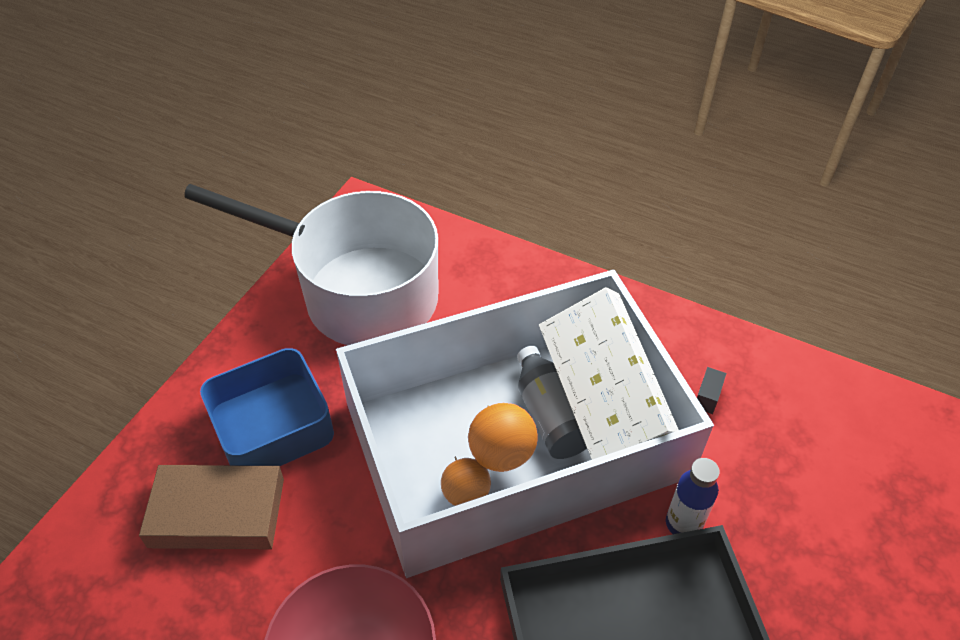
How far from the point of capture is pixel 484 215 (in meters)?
2.337

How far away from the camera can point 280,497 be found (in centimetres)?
108.6

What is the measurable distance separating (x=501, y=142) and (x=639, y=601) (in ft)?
5.703

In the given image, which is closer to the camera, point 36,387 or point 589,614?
point 589,614

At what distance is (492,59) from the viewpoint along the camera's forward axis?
2784 millimetres

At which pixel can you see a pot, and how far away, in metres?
[356,260], 1.337 metres

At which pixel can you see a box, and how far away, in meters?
[213, 507], 1.041 meters

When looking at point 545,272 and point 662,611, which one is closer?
point 662,611

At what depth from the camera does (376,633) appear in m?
0.979

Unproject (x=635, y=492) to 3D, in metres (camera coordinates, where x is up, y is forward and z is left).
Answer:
(-0.212, 1.080, -0.191)

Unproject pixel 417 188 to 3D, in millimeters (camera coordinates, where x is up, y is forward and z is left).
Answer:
(359, 2402, 170)

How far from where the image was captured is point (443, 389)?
1189 millimetres

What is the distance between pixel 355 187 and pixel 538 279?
35.5 cm

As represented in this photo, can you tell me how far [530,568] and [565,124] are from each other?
1.807 meters

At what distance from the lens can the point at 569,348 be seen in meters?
1.078

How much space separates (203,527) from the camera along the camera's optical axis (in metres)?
1.025

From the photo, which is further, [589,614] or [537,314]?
[537,314]

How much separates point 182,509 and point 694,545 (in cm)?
60.8

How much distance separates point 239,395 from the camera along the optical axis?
3.871 ft
